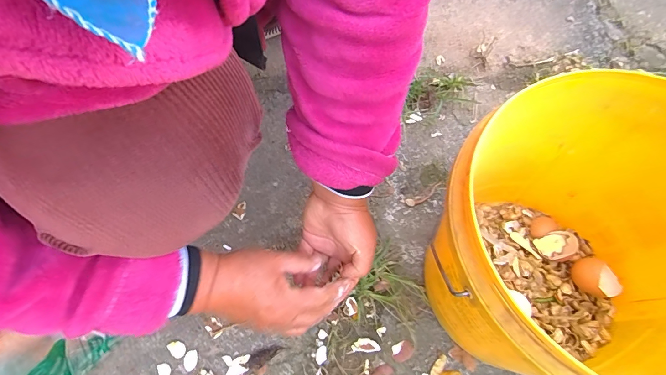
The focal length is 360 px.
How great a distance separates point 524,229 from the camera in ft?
1.627

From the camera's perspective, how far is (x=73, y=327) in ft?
0.896

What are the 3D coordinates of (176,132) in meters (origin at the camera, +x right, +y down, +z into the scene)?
(-0.082, -0.029, 0.186)

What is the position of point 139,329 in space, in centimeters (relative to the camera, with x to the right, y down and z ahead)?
(-16.6, 12.2, 30.7)

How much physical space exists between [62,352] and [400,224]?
44.6 centimetres

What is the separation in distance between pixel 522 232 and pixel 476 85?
27.5 centimetres

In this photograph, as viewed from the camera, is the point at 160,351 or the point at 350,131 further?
the point at 160,351

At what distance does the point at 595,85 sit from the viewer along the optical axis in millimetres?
315

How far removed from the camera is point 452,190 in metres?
0.290

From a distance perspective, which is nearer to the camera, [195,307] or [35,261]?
[35,261]

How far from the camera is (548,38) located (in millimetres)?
680

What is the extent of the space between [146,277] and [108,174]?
0.148 m

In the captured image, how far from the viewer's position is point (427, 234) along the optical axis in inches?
20.68

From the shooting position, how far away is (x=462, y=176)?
282mm

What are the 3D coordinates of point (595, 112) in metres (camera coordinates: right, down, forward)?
(0.254, -0.072, 0.346)

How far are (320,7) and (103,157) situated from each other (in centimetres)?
17.0

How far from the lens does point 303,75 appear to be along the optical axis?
0.954ft

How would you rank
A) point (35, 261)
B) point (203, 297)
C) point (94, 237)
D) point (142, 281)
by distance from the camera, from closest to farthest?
point (94, 237), point (35, 261), point (142, 281), point (203, 297)

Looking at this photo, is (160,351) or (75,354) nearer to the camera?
(75,354)

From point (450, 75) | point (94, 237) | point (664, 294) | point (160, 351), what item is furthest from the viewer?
point (450, 75)

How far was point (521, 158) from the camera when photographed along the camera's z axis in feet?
1.443

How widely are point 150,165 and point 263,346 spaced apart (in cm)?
35.9

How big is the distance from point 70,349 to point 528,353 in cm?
48.3
